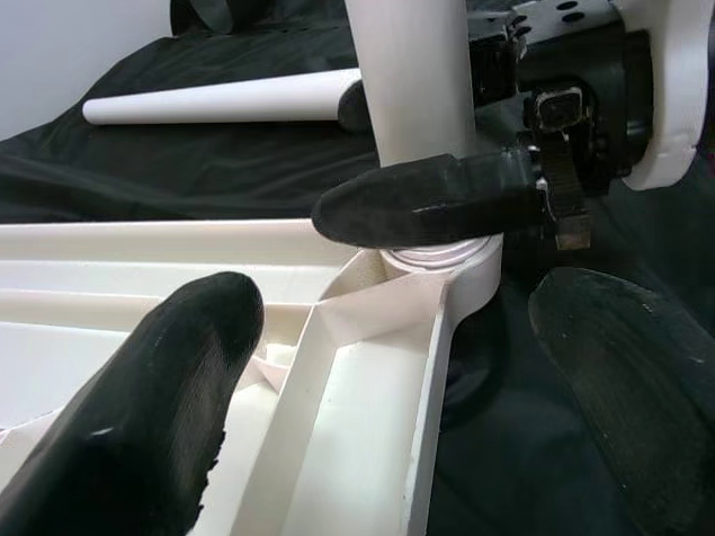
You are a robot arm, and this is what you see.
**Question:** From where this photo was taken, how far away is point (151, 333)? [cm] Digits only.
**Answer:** 6.9

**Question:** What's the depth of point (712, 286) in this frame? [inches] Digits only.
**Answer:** 7.0

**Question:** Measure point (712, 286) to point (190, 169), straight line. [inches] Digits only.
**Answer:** 13.4

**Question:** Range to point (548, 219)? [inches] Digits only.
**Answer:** 5.3

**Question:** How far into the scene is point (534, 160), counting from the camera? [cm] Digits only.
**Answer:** 13.7

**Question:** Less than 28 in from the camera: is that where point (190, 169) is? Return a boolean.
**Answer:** True

